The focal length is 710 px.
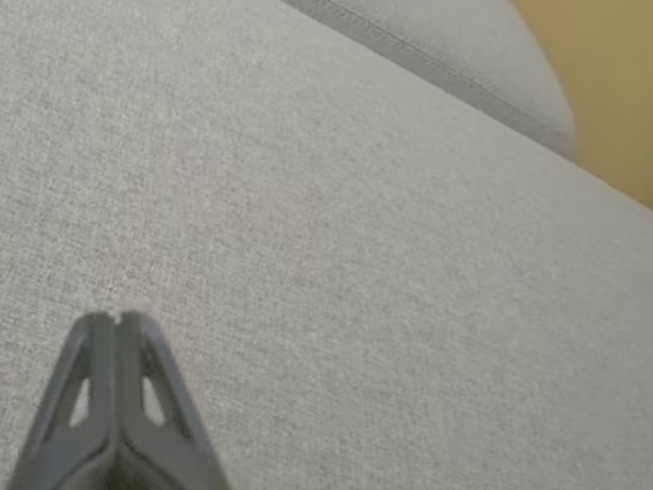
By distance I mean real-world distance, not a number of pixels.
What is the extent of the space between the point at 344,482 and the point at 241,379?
4.1 centimetres

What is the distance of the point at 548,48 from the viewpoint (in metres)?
0.965

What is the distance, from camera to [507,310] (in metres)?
0.323

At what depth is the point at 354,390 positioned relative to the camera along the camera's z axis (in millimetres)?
234

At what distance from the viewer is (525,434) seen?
0.275 metres

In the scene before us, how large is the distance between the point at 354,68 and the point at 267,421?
0.869ft

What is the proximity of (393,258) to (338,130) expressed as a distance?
0.251ft

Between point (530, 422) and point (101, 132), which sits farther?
point (530, 422)

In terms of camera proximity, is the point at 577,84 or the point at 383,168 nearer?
the point at 383,168

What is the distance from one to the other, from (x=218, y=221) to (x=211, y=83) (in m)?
0.085

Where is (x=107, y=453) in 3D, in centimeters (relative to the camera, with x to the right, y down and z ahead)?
(-2.3, 2.3, 7.3)

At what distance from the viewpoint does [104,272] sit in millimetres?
198

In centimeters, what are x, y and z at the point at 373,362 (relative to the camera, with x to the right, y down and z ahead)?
(1.4, 3.9, 24.8)

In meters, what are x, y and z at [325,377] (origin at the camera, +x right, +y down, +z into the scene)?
(-0.001, 0.042, 0.229)

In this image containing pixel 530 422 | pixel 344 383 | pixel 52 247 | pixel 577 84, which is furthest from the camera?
pixel 577 84

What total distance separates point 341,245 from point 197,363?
0.096 m

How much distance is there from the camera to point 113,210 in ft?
0.705

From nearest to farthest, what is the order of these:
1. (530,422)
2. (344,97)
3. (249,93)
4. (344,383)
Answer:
1. (344,383)
2. (530,422)
3. (249,93)
4. (344,97)

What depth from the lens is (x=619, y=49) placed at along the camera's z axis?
34.76 inches

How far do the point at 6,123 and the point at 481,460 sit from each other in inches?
7.49

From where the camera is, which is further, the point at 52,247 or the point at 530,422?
the point at 530,422

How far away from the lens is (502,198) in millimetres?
398

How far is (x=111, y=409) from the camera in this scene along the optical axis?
0.078m
